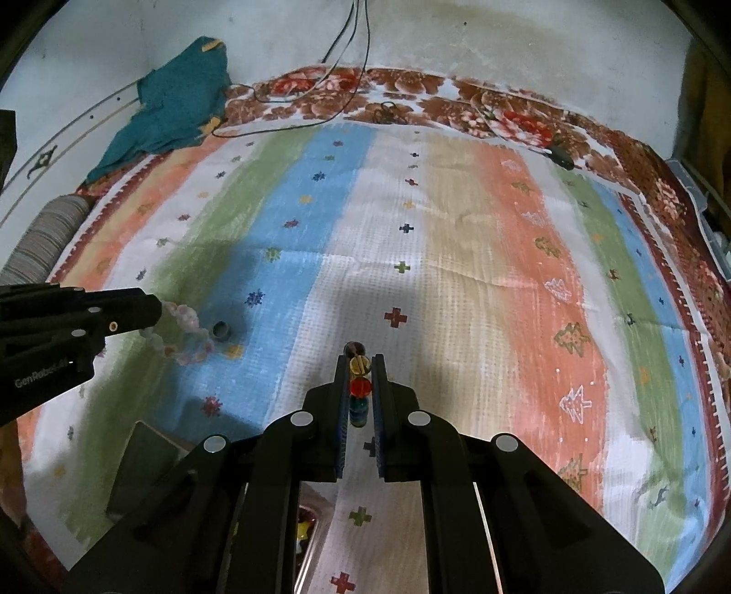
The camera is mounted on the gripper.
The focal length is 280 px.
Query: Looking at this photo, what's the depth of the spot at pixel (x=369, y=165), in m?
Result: 0.408 m
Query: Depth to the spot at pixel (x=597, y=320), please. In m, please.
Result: 0.243 m
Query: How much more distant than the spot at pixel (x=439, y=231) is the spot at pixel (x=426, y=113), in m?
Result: 0.232 m
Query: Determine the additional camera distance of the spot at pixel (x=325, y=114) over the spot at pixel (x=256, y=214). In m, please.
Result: 0.214 m
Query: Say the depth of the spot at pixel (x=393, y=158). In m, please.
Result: 0.423 m
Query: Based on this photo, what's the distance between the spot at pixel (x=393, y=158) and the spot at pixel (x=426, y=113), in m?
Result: 0.257 m
